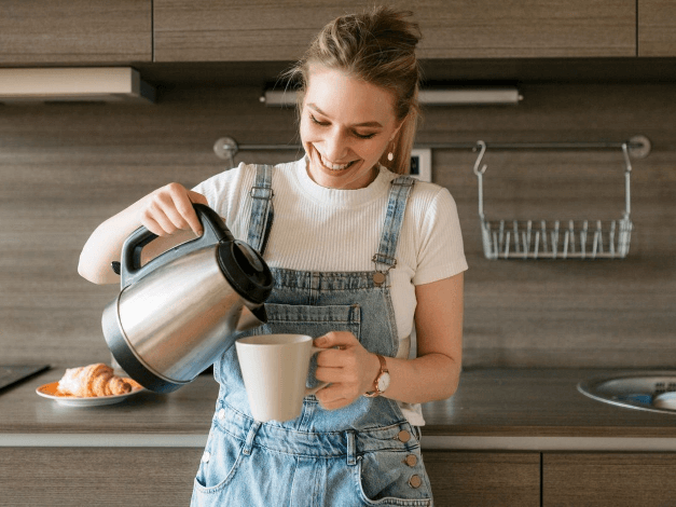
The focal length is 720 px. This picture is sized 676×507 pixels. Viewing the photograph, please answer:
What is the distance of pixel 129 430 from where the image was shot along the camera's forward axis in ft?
4.27

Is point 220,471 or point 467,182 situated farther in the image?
point 467,182

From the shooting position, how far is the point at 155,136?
1830 mm

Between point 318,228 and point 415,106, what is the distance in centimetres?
25

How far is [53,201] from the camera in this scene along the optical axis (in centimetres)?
184

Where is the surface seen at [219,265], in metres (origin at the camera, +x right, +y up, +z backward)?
(-0.14, -0.01, -0.84)

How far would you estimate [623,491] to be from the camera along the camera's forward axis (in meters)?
1.30

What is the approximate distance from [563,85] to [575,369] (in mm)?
710

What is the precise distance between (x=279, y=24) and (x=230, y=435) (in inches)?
33.0

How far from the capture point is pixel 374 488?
1075 mm

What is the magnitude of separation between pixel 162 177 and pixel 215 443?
908 mm

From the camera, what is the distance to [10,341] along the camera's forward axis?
186 centimetres

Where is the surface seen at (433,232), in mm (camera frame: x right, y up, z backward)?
(149, 33, -1115)

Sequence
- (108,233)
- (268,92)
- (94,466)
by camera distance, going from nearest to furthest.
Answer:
(108,233) < (94,466) < (268,92)

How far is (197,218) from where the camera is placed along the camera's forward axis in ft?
2.94

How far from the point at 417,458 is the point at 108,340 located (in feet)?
1.68

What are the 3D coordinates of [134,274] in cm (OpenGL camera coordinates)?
(-26, -3, -92)

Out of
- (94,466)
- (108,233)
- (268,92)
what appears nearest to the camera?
(108,233)

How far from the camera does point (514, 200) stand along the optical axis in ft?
5.96

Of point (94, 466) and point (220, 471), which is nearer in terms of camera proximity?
point (220, 471)

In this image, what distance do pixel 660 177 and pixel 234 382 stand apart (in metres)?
1.25

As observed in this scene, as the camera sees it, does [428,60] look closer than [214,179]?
No

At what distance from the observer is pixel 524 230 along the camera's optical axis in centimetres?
182
